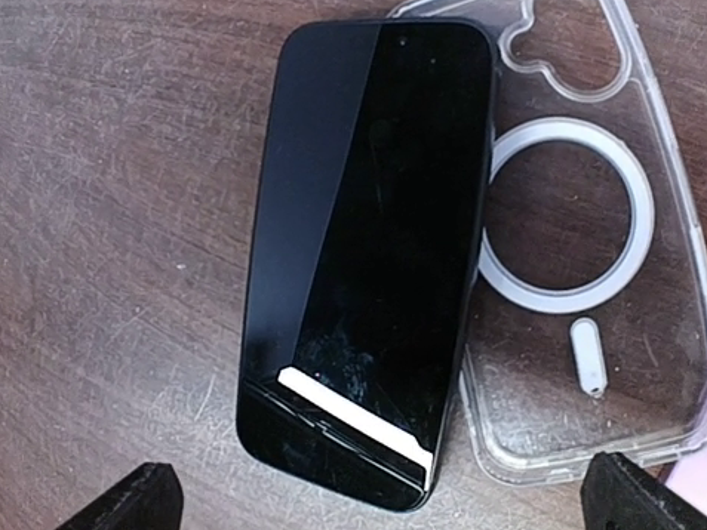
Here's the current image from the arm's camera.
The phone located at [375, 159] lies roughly 9 centimeters from the fingertips.
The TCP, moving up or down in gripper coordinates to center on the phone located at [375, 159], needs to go 5 centimeters up.
